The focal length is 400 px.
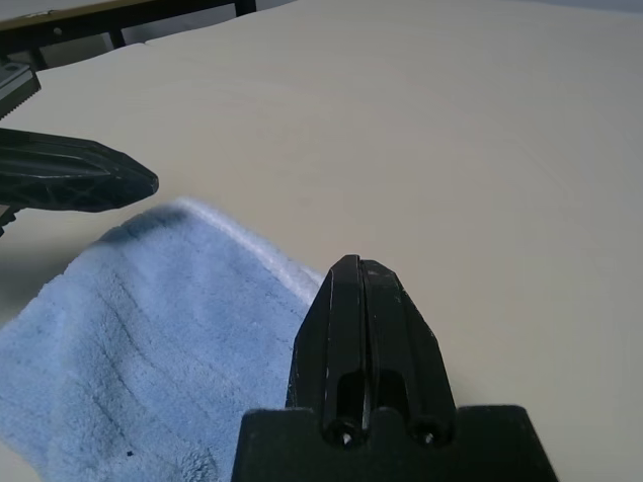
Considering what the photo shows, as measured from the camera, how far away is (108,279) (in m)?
0.180

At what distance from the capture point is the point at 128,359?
0.516 feet

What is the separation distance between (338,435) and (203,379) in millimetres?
103

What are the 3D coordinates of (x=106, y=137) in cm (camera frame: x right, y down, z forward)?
(-19.1, -9.3, 35.0)

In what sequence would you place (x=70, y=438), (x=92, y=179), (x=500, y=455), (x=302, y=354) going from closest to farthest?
(x=500, y=455) < (x=302, y=354) < (x=70, y=438) < (x=92, y=179)

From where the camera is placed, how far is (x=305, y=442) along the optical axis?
6.2cm

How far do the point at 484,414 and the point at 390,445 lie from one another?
17 millimetres

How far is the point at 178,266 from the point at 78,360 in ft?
0.191

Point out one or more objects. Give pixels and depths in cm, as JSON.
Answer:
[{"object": "towel", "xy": [139, 323], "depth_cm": 17.0}]

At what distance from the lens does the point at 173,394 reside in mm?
149

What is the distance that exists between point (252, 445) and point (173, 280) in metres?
0.138

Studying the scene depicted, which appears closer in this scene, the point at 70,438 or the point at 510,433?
the point at 510,433

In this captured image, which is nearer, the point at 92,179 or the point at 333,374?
the point at 333,374

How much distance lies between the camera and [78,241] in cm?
24.3

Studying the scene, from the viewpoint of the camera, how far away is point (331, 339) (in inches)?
3.42

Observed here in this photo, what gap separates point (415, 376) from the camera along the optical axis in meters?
0.077

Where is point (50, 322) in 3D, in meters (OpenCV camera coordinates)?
(-0.115, 0.035, 0.165)

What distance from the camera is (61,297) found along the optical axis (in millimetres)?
172
